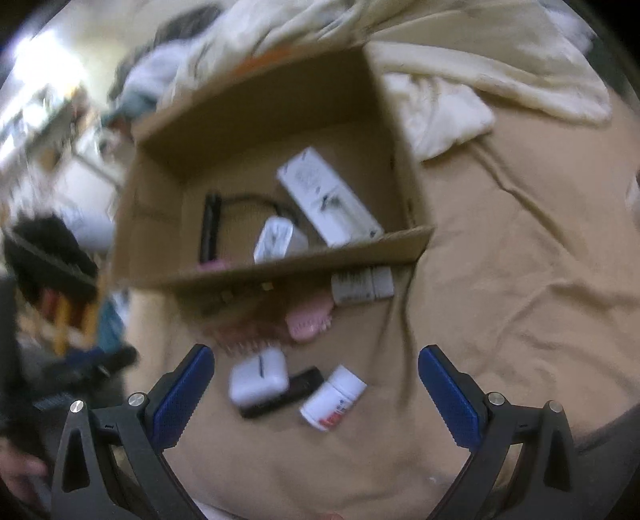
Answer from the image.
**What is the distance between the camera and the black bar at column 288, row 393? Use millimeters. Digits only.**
180

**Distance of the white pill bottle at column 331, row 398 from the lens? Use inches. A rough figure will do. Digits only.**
6

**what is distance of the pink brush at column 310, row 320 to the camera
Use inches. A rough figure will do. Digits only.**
8

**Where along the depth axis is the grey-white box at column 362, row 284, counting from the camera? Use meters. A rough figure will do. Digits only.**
0.19

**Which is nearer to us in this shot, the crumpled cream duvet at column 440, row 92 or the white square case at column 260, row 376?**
white square case

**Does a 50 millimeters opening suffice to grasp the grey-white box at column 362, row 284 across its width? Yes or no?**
Yes.

